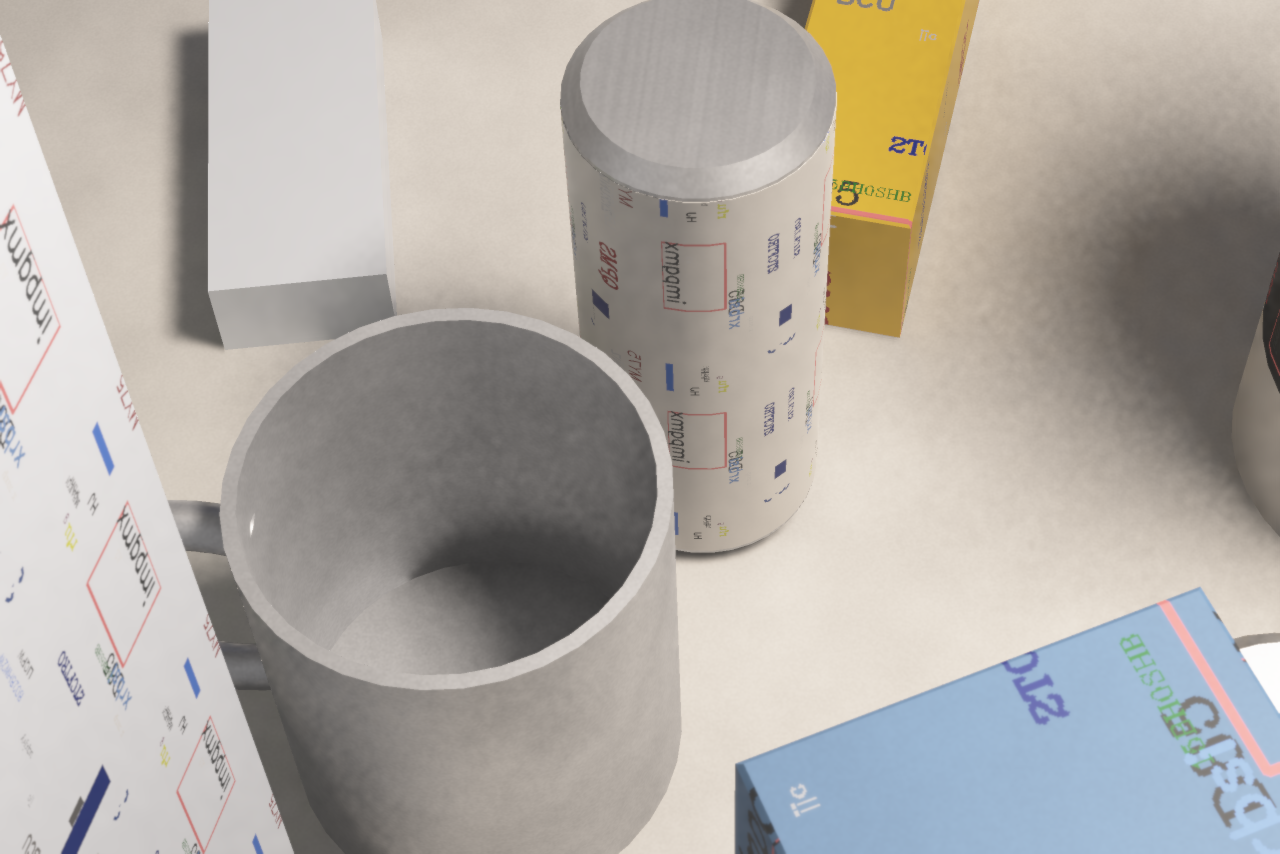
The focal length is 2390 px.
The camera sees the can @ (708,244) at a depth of 0.454 m.
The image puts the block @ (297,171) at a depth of 0.590 m.
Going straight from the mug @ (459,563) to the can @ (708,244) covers 0.126 m.
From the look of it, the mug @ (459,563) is 0.547 m from the camera.
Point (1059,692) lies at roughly 0.289 m from the camera.
